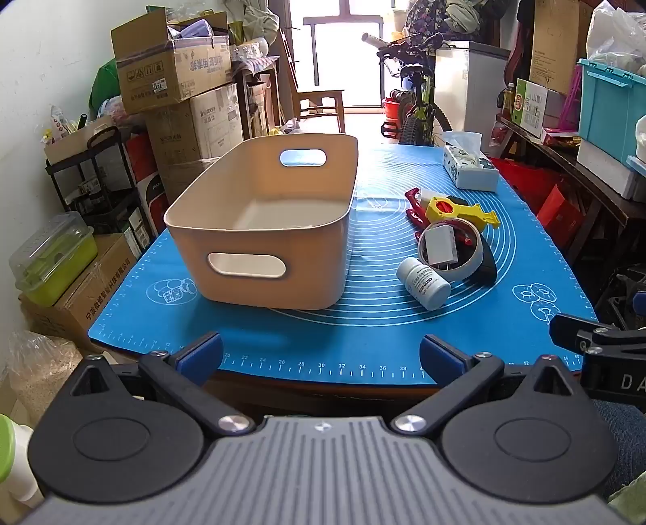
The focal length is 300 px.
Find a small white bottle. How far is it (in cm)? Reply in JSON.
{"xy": [420, 279], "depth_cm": 32.0}
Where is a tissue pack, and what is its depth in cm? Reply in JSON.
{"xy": [467, 175], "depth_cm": 53.6}
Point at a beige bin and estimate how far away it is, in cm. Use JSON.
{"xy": [259, 230], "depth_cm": 25.3}
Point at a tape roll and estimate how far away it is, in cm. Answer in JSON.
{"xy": [454, 274], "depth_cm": 34.0}
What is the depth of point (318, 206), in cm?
51.7
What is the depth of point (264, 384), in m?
0.276
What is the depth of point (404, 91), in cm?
200.9
